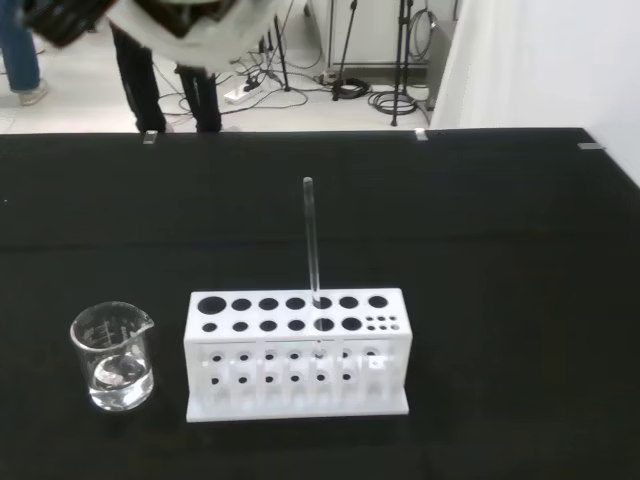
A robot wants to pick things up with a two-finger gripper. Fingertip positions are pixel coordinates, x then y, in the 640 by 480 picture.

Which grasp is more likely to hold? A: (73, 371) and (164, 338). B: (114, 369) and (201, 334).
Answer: A

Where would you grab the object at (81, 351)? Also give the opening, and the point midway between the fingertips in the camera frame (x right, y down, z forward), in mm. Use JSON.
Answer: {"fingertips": [[68, 357], [161, 330]], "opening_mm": 90, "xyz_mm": [-207, 103, 614]}

